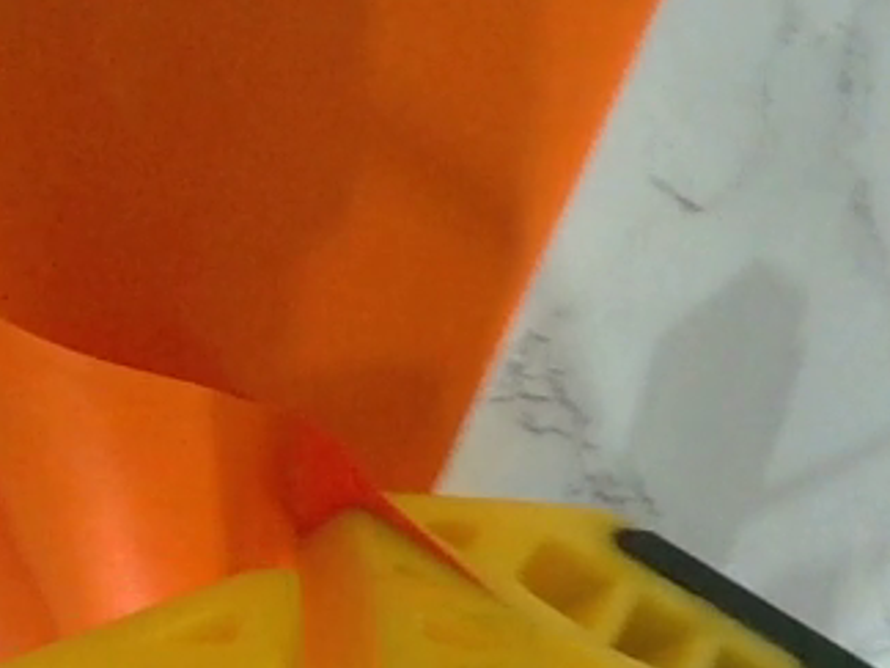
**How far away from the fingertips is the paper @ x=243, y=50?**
56 mm.

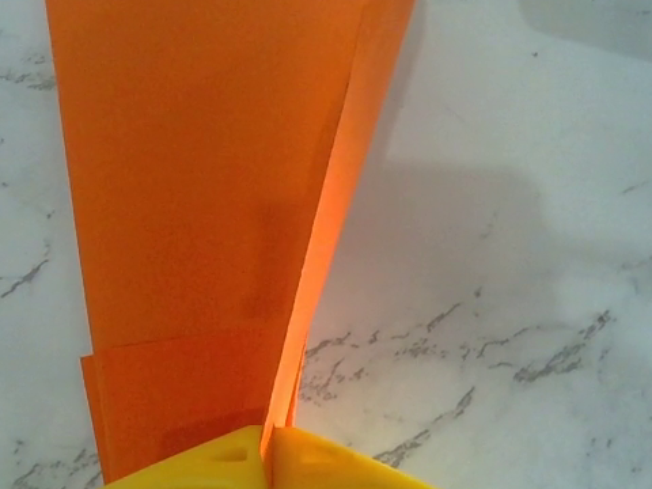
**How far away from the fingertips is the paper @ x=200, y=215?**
49 mm.

